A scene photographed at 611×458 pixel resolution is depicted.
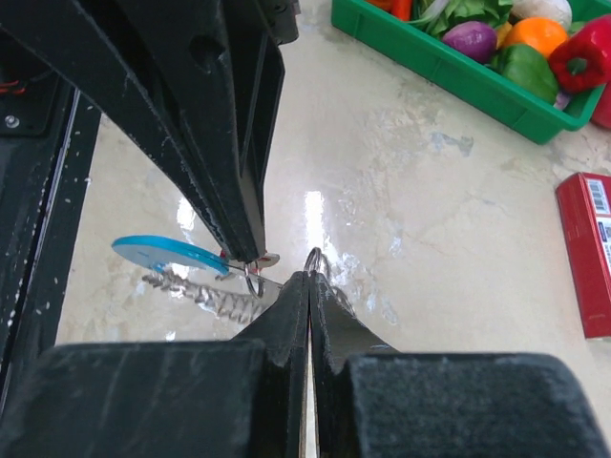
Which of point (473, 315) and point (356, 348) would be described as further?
point (473, 315)

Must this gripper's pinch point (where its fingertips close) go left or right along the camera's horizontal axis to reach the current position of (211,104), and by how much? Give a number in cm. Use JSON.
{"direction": "left", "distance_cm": 2.5}

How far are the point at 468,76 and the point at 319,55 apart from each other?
0.199 m

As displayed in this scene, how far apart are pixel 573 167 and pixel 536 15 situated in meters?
0.222

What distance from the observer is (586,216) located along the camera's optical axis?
0.416 metres

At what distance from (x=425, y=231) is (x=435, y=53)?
224mm

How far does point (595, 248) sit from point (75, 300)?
54.4cm

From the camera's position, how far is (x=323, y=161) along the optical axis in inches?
17.88

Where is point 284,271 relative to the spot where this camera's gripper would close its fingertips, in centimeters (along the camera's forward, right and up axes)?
(25.0, -2.9, -2.1)

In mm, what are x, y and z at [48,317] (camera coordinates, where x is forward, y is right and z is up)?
(363, -259, -81)

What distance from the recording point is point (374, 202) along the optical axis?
1.443 feet

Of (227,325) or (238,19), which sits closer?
(238,19)

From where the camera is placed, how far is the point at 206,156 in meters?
0.110

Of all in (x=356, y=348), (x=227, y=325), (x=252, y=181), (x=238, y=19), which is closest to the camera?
(x=356, y=348)

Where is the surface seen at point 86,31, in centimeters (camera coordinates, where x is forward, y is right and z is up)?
(8.1, -5.0, 4.5)

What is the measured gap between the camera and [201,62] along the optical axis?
9.0cm

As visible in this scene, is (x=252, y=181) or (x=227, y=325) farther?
(x=227, y=325)

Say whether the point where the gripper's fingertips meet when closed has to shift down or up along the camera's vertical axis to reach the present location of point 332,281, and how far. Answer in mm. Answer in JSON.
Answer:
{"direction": "down", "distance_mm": 32}

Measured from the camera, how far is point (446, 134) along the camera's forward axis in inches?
19.14

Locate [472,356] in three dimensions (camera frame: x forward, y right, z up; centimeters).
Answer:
(3.4, 1.4, -1.1)

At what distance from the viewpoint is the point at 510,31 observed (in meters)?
0.507

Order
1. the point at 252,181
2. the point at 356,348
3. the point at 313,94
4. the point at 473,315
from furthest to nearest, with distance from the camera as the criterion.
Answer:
the point at 313,94 → the point at 473,315 → the point at 252,181 → the point at 356,348

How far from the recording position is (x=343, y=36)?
0.534 metres

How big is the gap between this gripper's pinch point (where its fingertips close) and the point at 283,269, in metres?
0.254

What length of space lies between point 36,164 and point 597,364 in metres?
0.648

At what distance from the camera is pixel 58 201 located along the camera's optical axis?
40.8cm
